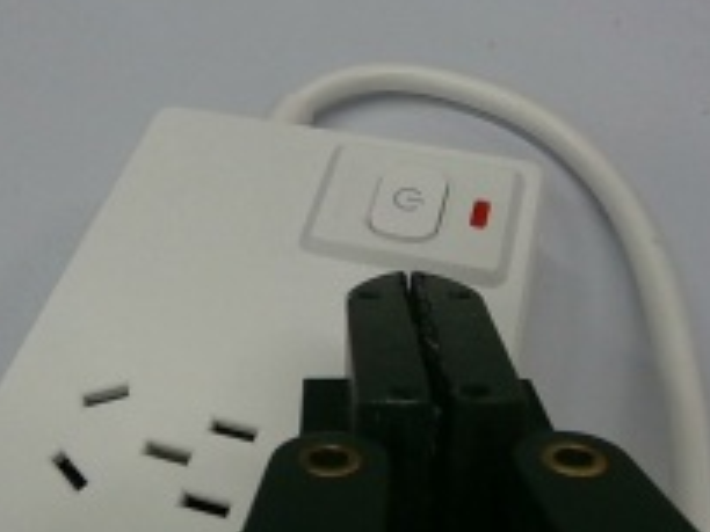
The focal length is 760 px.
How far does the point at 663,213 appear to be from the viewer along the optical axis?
6.91 inches

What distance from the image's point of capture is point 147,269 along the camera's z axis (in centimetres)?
14.1

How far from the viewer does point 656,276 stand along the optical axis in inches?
6.10

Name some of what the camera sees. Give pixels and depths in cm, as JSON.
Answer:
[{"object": "power strip", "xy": [200, 377], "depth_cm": 12.7}, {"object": "lit red indicator", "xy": [482, 213], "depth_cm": 14.3}]

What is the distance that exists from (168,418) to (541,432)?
6.9cm

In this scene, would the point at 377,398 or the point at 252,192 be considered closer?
the point at 377,398

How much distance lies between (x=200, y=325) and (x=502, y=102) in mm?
100

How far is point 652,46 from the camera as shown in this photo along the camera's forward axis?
21.0cm

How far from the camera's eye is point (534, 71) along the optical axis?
20.6cm

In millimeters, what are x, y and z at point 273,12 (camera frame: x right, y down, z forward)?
(-25, -76, 227)

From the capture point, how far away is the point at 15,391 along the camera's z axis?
12.7 centimetres

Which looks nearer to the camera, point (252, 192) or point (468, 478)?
point (468, 478)

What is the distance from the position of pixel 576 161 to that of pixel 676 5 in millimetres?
76

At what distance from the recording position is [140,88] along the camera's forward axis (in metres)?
0.209

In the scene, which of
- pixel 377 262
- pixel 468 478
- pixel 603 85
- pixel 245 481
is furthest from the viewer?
pixel 603 85

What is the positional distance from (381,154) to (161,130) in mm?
49

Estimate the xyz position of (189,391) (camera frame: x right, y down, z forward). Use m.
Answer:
(-0.028, 0.021, 0.126)

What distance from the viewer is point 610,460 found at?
0.071m
